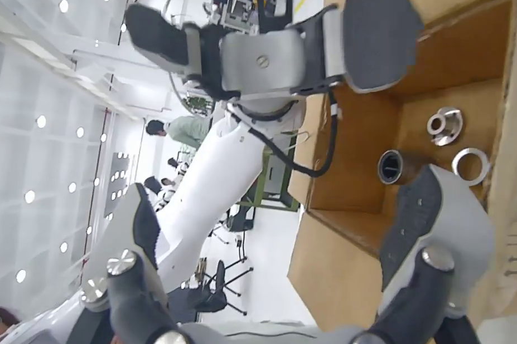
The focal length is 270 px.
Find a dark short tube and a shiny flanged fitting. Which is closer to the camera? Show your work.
Dark short tube: at (391, 166), depth ≈ 42.1 cm
Shiny flanged fitting: at (443, 125), depth ≈ 37.1 cm
Compare the depths: 37.1 < 42.1
Answer: shiny flanged fitting
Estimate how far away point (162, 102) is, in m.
6.351
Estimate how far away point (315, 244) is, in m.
0.403
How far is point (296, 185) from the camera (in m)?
0.518
